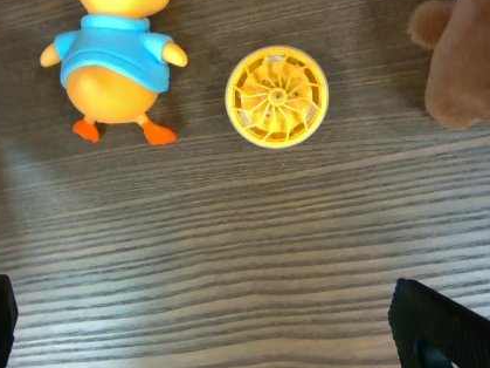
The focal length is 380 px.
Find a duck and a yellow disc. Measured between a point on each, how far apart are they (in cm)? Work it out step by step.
Duck: pixel (114, 56), depth ~ 18.1 cm
Yellow disc: pixel (277, 87), depth ~ 19.1 cm
Gap across the image ~ 8.1 cm
Depth gap = 19.1 - 18.1 = 1.0 cm
Total distance = sqrt(gap across the image**2 + depth gap**2) = sqrt(8.1**2 + 1.0**2) = 8.2 cm
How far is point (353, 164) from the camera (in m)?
0.21
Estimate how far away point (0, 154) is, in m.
0.25
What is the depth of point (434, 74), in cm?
18.1
